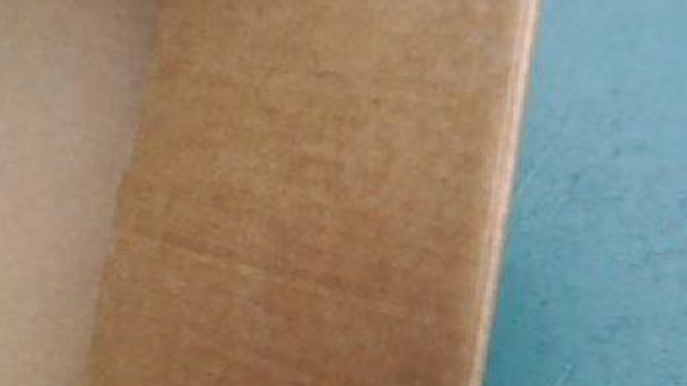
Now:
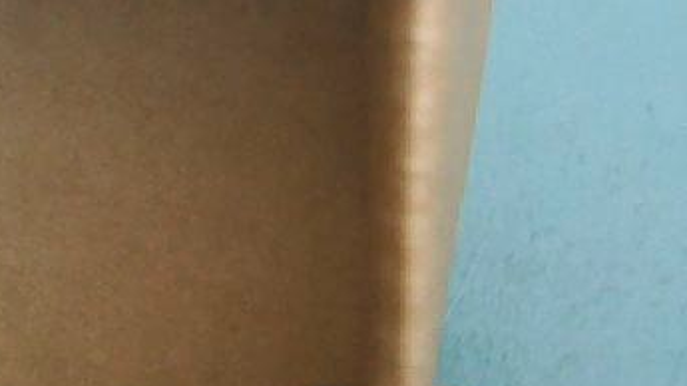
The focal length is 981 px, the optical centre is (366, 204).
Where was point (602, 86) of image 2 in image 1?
out of view
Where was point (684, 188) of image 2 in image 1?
out of view
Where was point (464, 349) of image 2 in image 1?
hidden
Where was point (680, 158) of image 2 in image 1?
out of view
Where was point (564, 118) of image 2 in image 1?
out of view
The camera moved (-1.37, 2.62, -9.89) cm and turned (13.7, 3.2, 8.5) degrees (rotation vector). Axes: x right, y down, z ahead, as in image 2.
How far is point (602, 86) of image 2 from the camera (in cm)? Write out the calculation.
Match in image 1: out of view, so can't triangulate
Depth: about 38.7 cm
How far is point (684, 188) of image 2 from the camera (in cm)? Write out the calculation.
Match in image 1: out of view, so can't triangulate
Depth: about 37.5 cm
